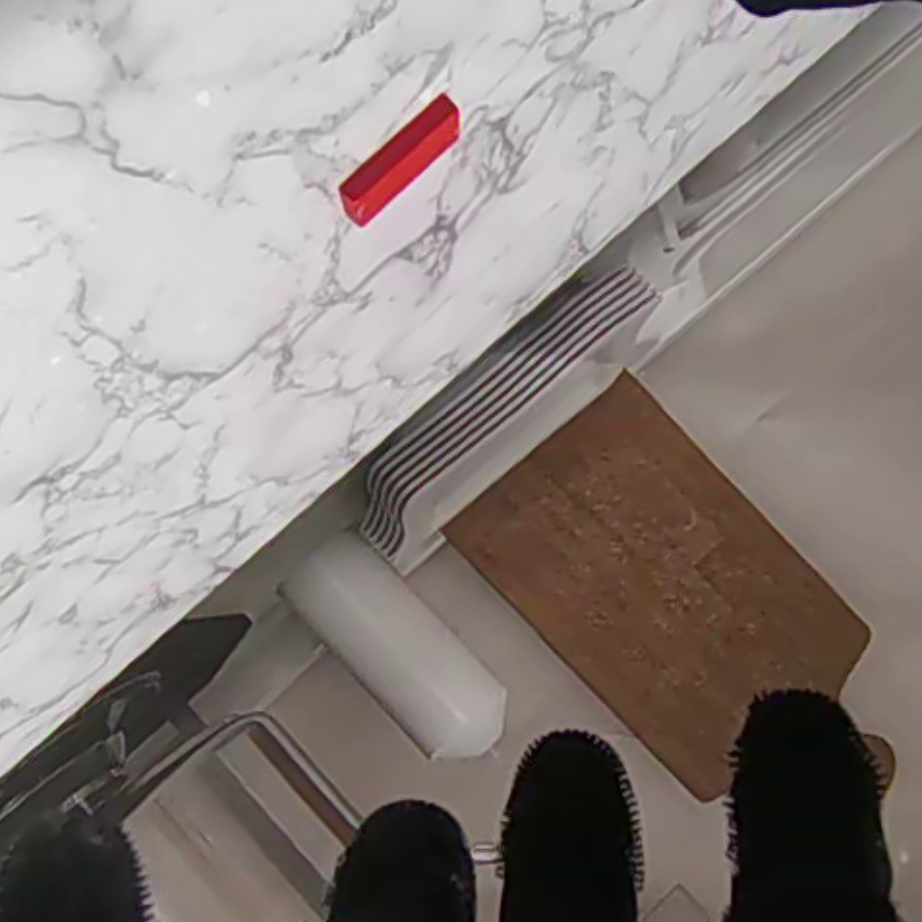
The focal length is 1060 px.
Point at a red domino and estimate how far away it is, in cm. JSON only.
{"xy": [432, 132], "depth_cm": 32.1}
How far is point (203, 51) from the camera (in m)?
0.215
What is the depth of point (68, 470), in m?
0.327
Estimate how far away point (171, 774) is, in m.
0.645
